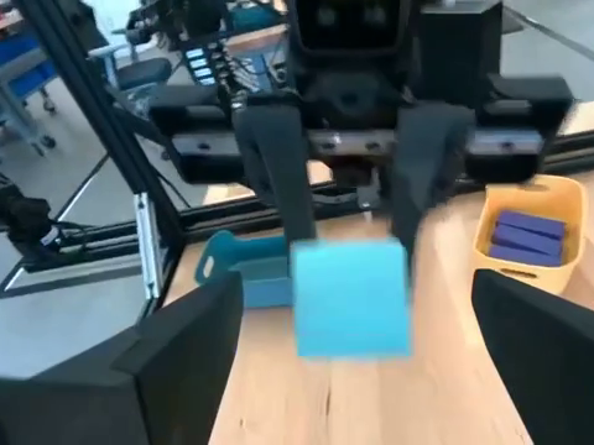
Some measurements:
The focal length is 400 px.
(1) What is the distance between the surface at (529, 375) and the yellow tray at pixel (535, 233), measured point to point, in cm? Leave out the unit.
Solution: 43.3
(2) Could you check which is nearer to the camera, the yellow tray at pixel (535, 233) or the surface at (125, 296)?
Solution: yellow tray at pixel (535, 233)
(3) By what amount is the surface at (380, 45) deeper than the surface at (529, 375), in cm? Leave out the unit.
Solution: 9.8
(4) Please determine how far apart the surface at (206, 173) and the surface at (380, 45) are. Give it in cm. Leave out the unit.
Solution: 10.9
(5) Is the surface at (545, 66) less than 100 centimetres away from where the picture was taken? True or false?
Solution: false
